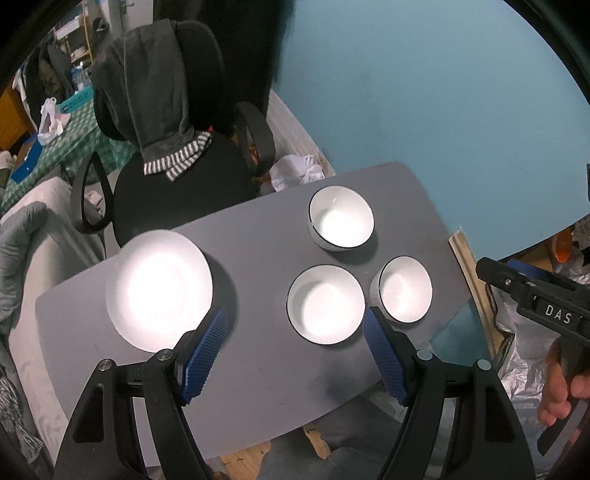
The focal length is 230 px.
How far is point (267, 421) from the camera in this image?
268mm

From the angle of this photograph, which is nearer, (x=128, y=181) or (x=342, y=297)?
(x=342, y=297)

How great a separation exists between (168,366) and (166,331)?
253mm

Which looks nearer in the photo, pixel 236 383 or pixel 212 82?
pixel 236 383

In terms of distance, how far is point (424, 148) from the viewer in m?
0.430

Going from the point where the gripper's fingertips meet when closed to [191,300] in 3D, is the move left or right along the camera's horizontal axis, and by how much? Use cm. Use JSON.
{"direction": "left", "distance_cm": 14.6}

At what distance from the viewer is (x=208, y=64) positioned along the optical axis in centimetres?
45.8

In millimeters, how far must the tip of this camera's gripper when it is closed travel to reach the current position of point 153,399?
94

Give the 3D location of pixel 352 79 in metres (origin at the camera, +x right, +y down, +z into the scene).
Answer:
(0.169, -0.489, 0.504)

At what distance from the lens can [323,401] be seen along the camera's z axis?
292 mm

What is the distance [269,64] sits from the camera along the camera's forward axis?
30.19 inches

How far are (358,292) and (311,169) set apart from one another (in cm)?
61.8

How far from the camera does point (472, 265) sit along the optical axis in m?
0.399

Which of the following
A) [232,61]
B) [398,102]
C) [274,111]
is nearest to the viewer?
[398,102]

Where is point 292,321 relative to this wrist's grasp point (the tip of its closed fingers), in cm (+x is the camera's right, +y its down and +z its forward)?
(-0.2, 6.6, 16.8)

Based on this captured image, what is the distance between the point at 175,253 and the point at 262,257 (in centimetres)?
13.5

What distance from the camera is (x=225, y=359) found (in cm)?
29.0

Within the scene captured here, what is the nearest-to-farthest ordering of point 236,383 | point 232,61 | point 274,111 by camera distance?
point 236,383 < point 232,61 < point 274,111

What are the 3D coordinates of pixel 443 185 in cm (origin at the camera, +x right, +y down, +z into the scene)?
(34.9, -14.5, 42.8)

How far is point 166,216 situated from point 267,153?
336 millimetres

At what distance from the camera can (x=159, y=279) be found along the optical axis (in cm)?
29.1

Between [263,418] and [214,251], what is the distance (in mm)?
274

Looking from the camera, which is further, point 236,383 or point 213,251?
point 213,251

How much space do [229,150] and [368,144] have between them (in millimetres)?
439

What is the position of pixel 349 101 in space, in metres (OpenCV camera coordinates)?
(0.168, -0.445, 0.565)

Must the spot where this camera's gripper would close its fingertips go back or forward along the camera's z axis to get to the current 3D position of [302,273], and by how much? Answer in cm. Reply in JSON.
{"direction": "forward", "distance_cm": 17.3}

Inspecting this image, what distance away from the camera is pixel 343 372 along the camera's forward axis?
1.024 feet
